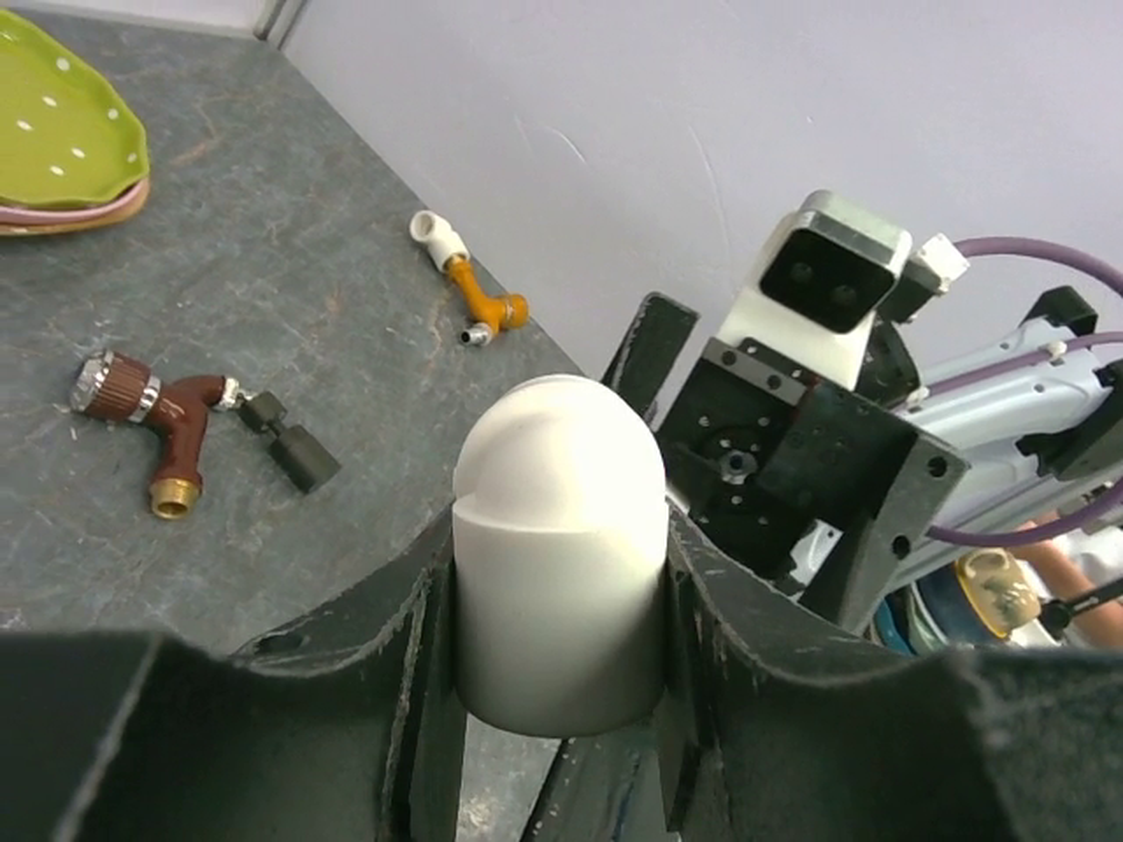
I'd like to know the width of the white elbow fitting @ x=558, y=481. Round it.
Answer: 3 centimeters.
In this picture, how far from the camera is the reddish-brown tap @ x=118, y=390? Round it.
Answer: 38 centimeters.
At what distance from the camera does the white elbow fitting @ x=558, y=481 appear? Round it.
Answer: 10 centimeters.
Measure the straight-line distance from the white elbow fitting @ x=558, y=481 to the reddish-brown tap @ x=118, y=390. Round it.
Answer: 37 centimeters.
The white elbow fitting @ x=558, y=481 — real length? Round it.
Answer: 6 centimeters.
